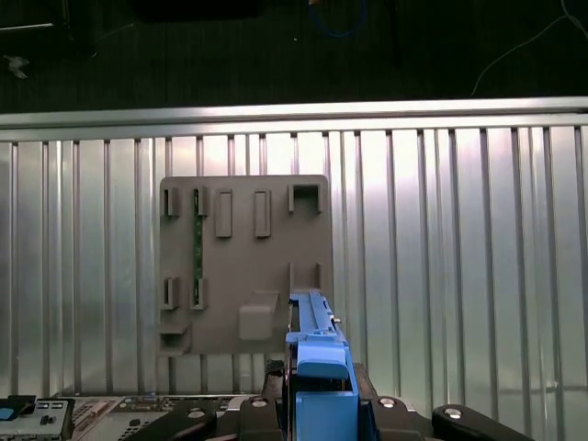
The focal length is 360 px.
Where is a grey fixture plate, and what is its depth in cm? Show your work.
Location: (243, 239)
Endpoints: (242, 176), (247, 352)
Apparent size = sqrt((247 - 242)^2 + (352 - 176)^2) = 176 px
Actual size ≈ 21.4 cm
Distance = focal length * actual size / apparent size = 360 * 21.4 / 176 = 43.8 cm
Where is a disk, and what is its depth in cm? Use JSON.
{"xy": [317, 363], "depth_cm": 12.0}
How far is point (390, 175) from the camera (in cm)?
45.5
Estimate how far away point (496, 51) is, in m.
1.258
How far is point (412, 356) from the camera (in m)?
0.448
